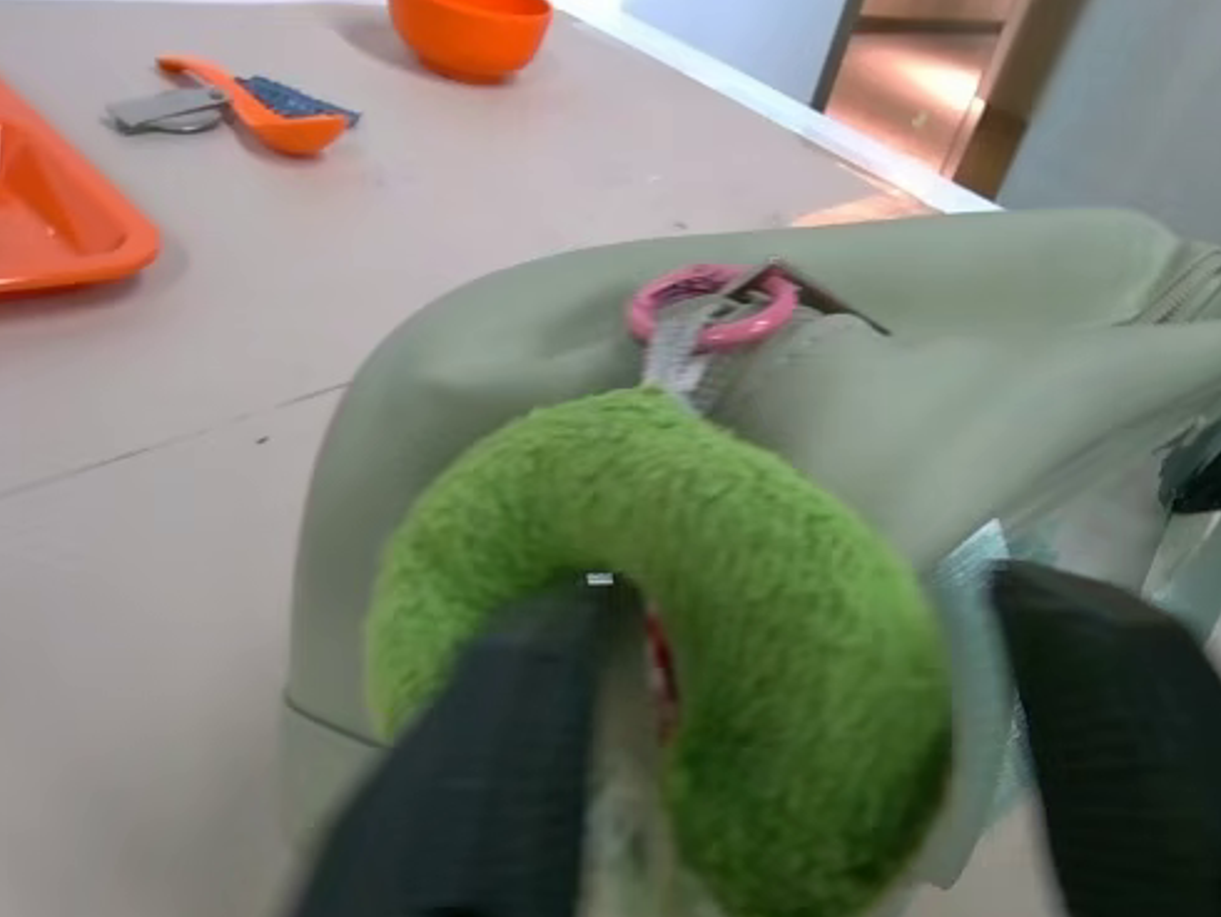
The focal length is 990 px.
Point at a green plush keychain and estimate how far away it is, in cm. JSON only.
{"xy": [713, 621], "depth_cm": 8.8}
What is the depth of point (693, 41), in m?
0.944
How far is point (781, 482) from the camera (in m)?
0.092
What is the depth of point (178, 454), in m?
0.299
